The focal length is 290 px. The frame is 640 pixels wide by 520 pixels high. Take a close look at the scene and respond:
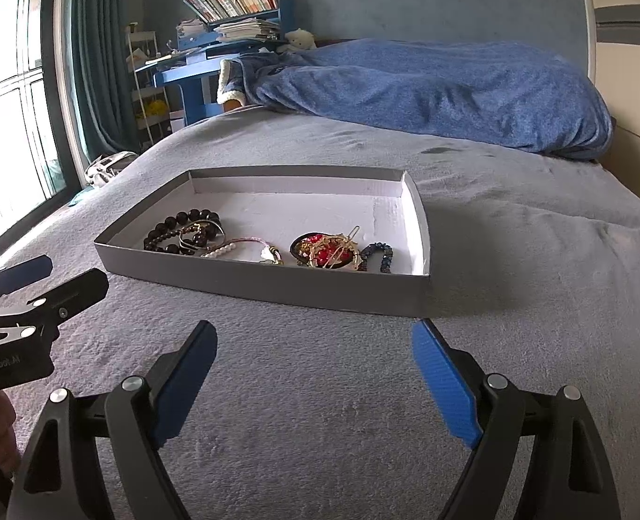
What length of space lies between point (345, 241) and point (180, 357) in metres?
0.18

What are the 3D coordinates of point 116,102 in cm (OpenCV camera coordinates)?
(-136.4, -104.8, 135.5)

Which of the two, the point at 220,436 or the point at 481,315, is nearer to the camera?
the point at 220,436

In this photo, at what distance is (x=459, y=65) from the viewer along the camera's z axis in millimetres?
736

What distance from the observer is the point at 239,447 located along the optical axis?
4.61 inches

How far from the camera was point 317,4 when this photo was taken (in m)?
1.18

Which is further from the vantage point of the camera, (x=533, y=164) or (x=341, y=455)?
(x=533, y=164)

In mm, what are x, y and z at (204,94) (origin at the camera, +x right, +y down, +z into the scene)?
(-804, -1154, 1665)

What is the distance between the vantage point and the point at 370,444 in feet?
0.39

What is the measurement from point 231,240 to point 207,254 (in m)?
0.03

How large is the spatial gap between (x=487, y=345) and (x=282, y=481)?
14.6 cm

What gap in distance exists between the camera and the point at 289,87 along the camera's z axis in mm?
836

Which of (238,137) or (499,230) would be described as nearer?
(499,230)

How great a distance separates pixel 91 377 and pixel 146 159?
1.698ft

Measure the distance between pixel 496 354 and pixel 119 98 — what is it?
2.25 meters

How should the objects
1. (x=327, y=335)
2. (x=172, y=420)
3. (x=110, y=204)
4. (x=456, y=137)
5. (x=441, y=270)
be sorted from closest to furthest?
(x=172, y=420), (x=327, y=335), (x=441, y=270), (x=110, y=204), (x=456, y=137)

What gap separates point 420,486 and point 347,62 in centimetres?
121.2

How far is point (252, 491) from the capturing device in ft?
0.32

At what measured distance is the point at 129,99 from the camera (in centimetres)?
145.4

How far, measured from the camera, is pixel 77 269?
23.7 cm

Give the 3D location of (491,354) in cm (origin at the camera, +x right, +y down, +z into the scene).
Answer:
(11.0, 6.1, 15.4)

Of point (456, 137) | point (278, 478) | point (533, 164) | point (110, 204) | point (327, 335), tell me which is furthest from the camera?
point (456, 137)

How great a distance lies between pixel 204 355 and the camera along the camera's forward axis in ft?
0.31
